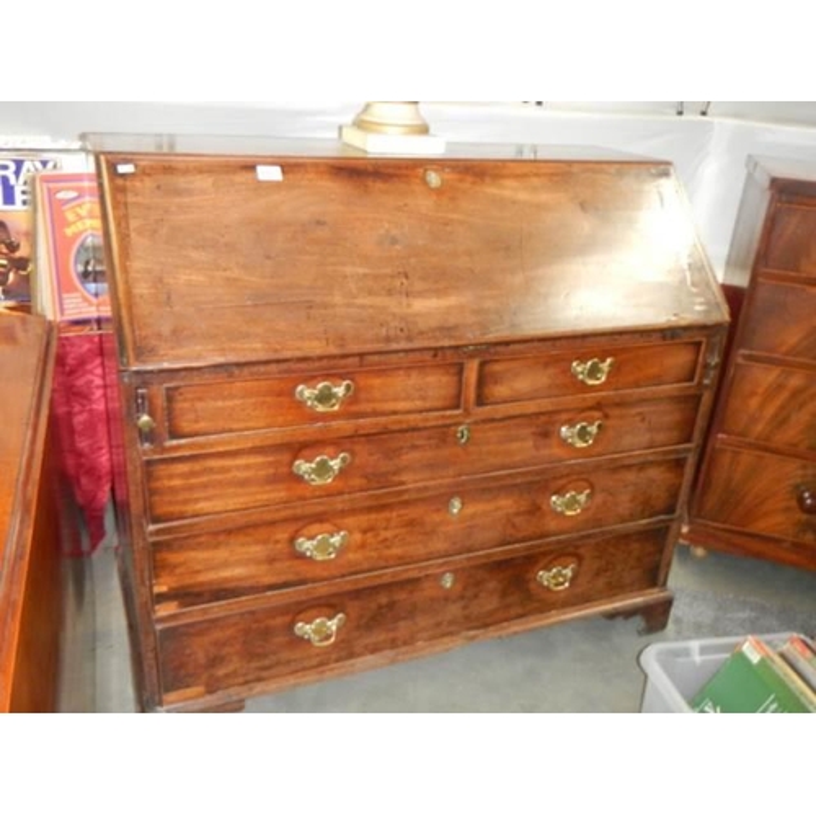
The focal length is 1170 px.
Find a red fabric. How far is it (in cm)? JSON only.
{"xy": [84, 428], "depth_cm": 251.8}
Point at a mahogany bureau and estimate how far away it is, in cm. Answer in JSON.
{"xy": [395, 402], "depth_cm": 202.9}
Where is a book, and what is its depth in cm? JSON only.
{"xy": [69, 248], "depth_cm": 245.7}
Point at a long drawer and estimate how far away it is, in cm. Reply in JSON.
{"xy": [405, 459], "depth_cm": 209.1}
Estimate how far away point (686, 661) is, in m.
2.20
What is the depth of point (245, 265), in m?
1.94
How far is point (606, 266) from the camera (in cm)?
219.2
